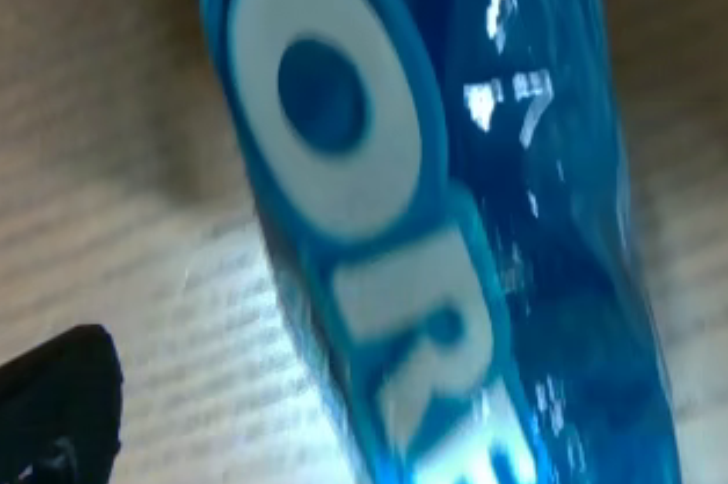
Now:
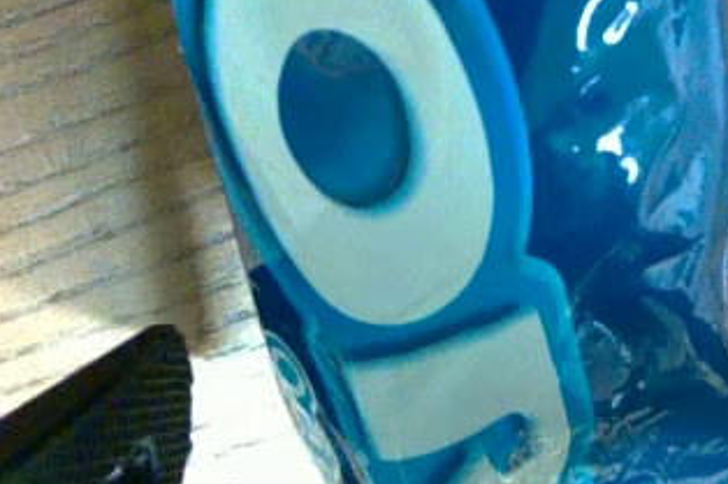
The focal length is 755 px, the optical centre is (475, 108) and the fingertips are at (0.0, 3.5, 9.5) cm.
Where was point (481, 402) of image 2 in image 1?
[424, 300]
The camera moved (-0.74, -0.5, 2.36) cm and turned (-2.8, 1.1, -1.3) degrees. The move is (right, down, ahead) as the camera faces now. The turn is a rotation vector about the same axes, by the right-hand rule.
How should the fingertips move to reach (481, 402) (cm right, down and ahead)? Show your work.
Match in image 1: (424, 300)
Lens distortion: small
Corrected for the turn = (424, 300) rotated by (2.8, -1.1, 1.3) degrees = (406, 260)
Parallax in y = 260 - 402 = -142 px
Pixels from centre = 260 - 108 = 152 px
Depth = (focal length × move down - pixels from centre × move ahead) / parallax = (755 × (-0.5) - 152 × 2.36) / (-142) = (-377.5 - 358.72) / (-142) = -736.22 / (-142) = 5.2 cm
Right of the camera = (x - centre x) × depth / focal length = (481 - 475) × 5.2 / 755 = 0.0 cm
Down from the camera = (y - centre y) × depth / focal length = (402 - 108) × 5.2 / 755 = 2.0 cm
From the fingertips = (right, down, depth) - fingertips = (0.0, 2.0, 5.2) - (0.0, 3.5, 9.5) = (0.0, -1.5, -4.3) cm
Would the fingertips close on that exact spot? no
